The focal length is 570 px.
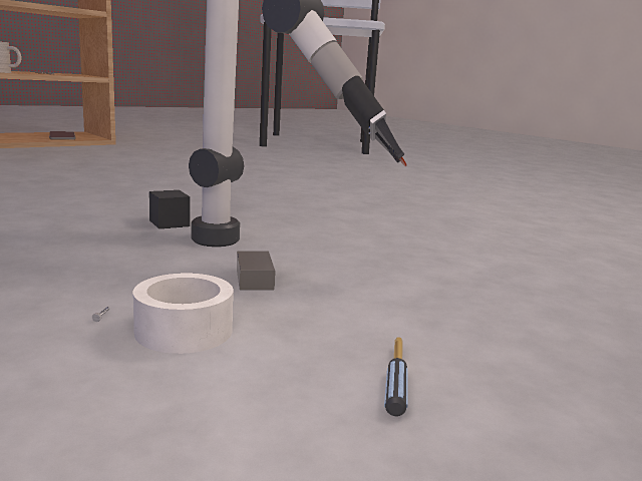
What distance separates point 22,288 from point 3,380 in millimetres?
227

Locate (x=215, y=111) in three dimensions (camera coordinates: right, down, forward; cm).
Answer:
(-16.1, -19.6, 86.8)

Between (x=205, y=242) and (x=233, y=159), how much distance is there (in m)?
0.138

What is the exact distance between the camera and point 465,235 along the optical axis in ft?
3.565

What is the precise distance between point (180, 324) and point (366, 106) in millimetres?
355

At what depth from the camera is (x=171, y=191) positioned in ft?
3.371

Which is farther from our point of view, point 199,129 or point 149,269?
point 199,129

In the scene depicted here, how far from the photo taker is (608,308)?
0.774m

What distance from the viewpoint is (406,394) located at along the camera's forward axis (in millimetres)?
505

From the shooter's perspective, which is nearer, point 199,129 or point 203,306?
point 203,306

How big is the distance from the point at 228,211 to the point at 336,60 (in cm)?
31.0

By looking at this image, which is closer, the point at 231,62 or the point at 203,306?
the point at 203,306

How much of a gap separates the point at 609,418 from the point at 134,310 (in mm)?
464

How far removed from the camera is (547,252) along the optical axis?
1018mm

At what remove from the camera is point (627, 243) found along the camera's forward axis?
1117 mm

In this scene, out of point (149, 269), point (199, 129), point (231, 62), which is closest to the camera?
point (149, 269)

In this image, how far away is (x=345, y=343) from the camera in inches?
24.47

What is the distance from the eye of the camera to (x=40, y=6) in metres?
1.663

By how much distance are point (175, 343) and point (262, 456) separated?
18.3cm

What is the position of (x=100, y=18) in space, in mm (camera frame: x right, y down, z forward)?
(-703, -709, 1826)

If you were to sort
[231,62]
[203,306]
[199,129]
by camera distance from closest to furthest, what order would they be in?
[203,306] < [231,62] < [199,129]

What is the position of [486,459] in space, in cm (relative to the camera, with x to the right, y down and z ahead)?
(12.8, 17.1, 44.6)

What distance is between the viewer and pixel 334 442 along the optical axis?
454 millimetres
